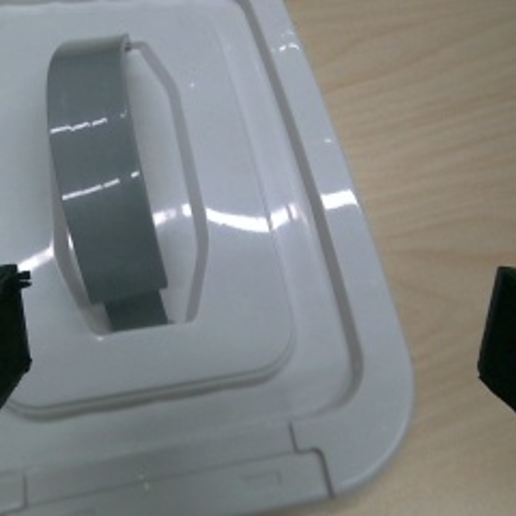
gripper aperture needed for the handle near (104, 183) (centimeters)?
2.4 cm, roughly.
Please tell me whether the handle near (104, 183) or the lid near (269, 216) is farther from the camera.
It's the lid.
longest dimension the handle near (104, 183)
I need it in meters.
I'd say 0.095 m.
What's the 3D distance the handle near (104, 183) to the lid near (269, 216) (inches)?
Estimated: 2.7 in.
